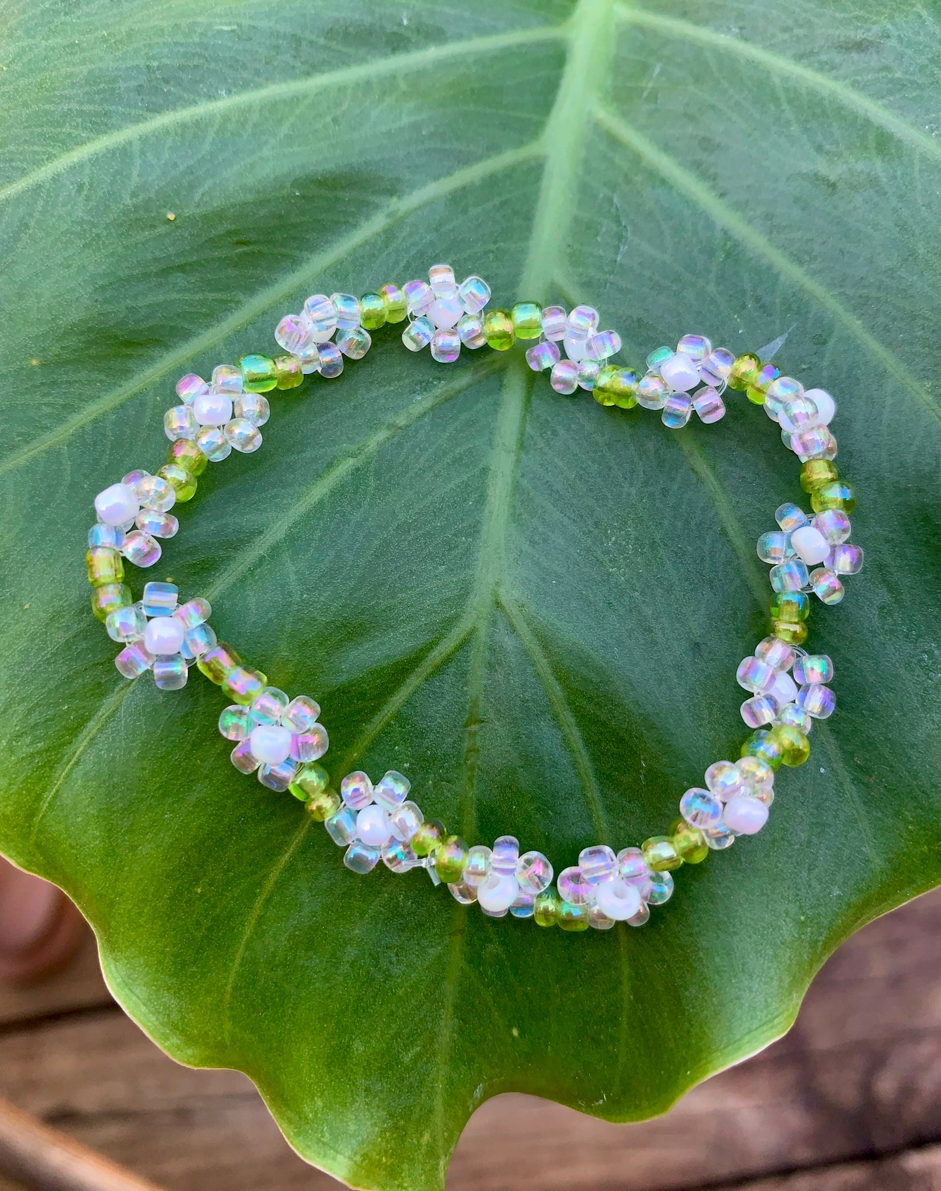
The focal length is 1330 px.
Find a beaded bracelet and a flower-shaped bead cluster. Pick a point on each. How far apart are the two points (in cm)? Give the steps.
Beaded bracelet: at (300, 729), depth ≈ 12.0 cm
Flower-shaped bead cluster: at (274, 735), depth ≈ 11.8 cm
Gap across the image ≈ 0.2 cm
Depth gap = 12.0 − 11.8 = 0.2 cm
Total distance = √(gap across the image² + depth gap²) = √(0.2² + 0.2²) = 0.3 cm
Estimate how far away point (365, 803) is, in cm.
12.1
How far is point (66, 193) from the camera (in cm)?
12.0
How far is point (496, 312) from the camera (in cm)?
12.2
